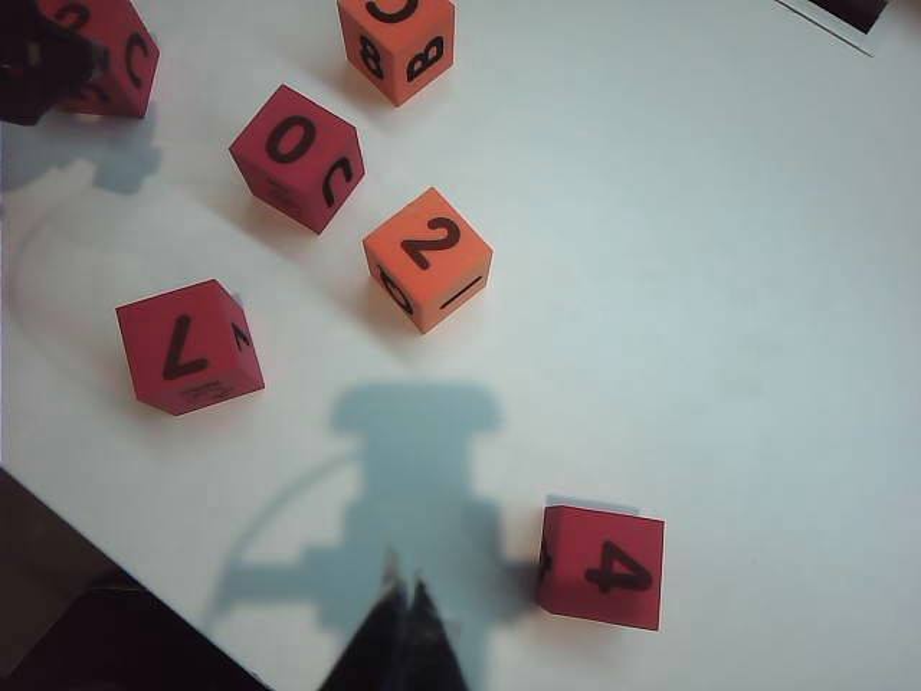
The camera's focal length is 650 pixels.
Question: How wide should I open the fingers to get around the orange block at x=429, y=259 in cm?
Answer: I'd put it at 6.0 cm.

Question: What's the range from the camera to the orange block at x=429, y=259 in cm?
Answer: It's 34.9 cm away.

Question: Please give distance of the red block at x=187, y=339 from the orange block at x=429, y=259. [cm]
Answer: Close to 12.9 cm.

